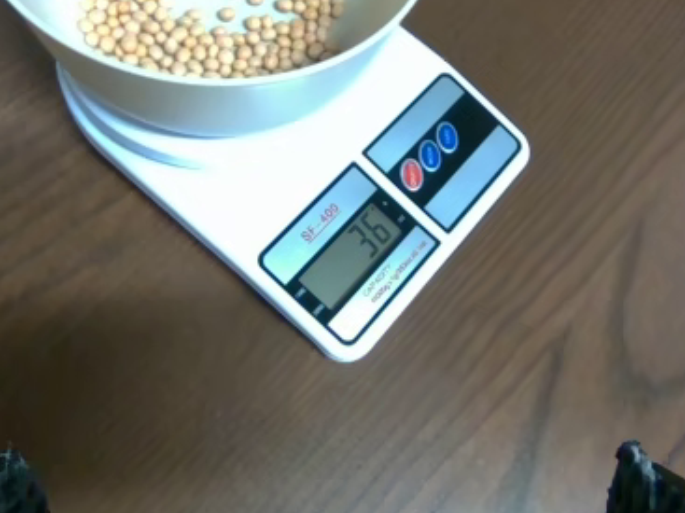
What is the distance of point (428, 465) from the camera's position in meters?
0.258

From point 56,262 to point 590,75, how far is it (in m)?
0.302

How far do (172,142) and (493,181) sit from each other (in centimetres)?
15.3

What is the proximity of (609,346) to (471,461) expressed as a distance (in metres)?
0.091

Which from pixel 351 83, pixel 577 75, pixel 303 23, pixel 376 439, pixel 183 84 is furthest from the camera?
pixel 577 75

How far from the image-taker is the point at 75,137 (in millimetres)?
289

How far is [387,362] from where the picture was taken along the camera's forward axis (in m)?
0.272

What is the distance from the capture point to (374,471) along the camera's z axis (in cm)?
25.4

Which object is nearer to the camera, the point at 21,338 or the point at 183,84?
the point at 183,84

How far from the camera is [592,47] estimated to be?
1.187ft

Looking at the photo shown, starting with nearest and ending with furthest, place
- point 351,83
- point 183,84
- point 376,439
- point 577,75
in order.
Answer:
point 183,84 < point 351,83 < point 376,439 < point 577,75

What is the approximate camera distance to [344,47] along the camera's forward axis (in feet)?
0.885

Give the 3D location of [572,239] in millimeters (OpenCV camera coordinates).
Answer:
(116, -8, 311)

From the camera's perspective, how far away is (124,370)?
0.253 m

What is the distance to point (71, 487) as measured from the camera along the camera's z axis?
0.233 metres

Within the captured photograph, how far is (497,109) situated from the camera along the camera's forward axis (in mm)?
334

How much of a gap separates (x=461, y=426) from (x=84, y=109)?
21.5 centimetres

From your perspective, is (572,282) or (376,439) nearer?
(376,439)

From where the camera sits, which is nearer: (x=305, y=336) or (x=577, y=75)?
(x=305, y=336)

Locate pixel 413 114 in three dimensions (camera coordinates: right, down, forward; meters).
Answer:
(0.034, -0.069, 0.298)

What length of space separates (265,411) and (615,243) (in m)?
0.196

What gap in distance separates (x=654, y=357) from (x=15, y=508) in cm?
28.6

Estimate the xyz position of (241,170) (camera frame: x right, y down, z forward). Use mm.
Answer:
(-45, -38, 269)
